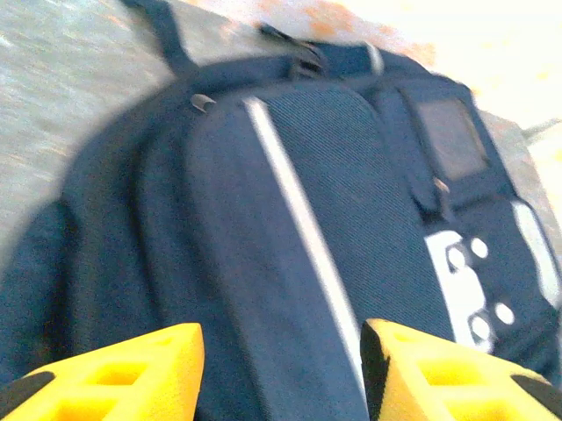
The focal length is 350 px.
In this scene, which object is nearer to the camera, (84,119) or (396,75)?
(84,119)

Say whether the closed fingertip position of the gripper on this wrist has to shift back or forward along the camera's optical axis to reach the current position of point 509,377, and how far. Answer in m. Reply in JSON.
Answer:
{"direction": "back", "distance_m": 0.032}

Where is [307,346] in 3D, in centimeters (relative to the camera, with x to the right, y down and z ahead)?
(1.8, 7.7, 19.6)

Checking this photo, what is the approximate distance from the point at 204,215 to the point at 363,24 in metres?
0.328

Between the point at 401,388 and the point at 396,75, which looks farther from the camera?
the point at 396,75

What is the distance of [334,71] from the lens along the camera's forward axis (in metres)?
0.298

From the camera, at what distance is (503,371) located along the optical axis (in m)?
0.064

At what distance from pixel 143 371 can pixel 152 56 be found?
0.957ft

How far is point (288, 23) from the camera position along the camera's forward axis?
1.234 feet

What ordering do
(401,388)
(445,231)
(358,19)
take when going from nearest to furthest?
(401,388), (445,231), (358,19)

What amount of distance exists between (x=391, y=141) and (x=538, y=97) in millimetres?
453

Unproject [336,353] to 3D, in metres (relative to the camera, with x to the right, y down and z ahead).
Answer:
(0.034, 0.081, 0.197)

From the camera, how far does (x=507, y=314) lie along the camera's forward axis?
301mm

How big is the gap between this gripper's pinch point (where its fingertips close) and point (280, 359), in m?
0.107

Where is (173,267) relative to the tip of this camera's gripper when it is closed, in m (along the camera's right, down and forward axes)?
(-0.055, -0.005, 0.087)

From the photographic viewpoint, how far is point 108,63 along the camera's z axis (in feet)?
0.893

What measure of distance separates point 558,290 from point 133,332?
15.63 inches

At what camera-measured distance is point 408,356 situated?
70 mm

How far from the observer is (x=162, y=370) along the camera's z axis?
6.7 cm

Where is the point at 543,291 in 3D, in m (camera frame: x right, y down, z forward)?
(0.260, 0.078, 0.333)

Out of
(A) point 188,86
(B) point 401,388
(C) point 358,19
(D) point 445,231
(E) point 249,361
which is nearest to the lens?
(B) point 401,388

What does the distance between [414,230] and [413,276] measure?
0.113 ft

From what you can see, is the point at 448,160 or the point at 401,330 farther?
the point at 448,160

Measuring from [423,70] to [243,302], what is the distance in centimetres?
30.7

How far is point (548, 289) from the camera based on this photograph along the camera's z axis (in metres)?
0.339

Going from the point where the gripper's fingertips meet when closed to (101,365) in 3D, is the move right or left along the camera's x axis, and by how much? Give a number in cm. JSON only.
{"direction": "left", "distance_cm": 3.8}

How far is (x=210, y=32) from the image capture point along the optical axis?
0.337 meters
